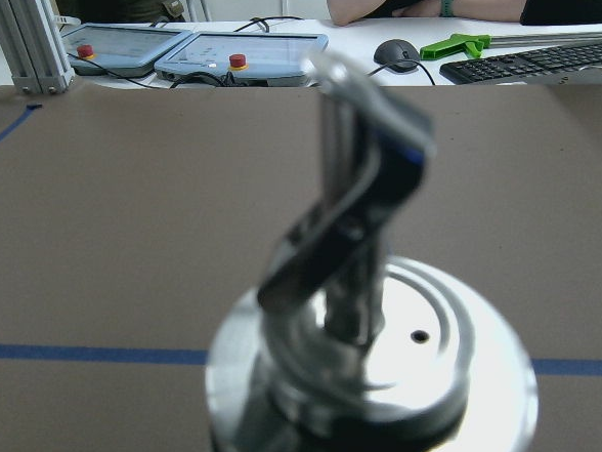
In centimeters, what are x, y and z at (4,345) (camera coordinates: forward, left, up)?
(28.7, 18.1, -7.3)

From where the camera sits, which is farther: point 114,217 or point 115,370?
point 114,217

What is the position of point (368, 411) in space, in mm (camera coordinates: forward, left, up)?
(126, -18, -49)

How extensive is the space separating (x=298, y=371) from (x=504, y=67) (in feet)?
2.82

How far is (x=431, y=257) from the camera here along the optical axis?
0.34m

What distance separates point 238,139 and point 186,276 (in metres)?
0.20

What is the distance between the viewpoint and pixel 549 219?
367 millimetres

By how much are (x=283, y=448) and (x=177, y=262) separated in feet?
0.76

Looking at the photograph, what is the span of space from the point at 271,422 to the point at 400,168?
80 millimetres

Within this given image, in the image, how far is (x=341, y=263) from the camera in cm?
12.5

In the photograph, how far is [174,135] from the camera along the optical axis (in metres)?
0.49

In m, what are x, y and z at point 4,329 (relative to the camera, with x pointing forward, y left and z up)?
(0.297, 0.187, -0.065)

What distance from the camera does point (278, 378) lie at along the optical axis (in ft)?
0.45

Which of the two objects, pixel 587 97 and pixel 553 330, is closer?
pixel 553 330

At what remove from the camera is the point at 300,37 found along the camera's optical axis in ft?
3.22

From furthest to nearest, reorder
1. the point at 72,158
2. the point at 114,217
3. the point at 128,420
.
the point at 72,158, the point at 114,217, the point at 128,420

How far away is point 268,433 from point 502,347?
91 mm

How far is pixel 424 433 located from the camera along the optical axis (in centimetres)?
12.8

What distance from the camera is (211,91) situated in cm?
58.5

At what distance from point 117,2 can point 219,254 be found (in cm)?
140.3

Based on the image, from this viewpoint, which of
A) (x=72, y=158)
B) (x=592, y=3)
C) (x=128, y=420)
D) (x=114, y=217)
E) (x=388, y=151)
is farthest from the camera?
(x=592, y=3)

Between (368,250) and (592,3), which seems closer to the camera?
(368,250)

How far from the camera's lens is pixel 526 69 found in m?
0.83
